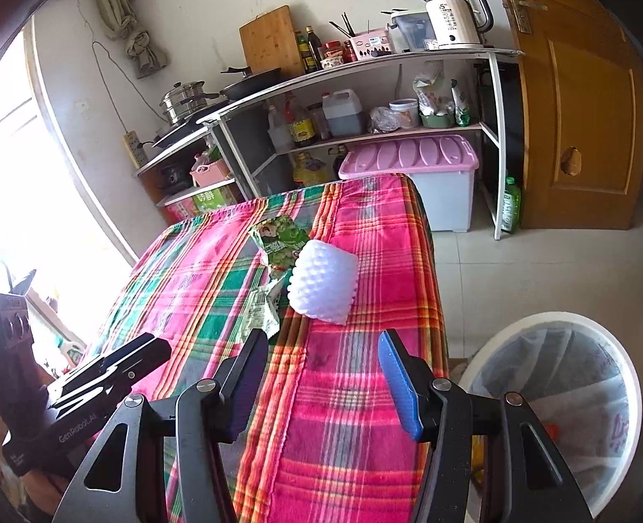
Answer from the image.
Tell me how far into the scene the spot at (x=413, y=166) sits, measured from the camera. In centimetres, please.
approximately 82.6 centimetres
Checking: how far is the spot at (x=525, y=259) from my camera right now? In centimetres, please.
approximately 75.2 centimetres
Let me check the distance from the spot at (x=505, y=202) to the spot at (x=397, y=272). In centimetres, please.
approximately 85.2 centimetres
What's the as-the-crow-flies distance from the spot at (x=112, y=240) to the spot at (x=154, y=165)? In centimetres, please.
approximately 49.4 centimetres
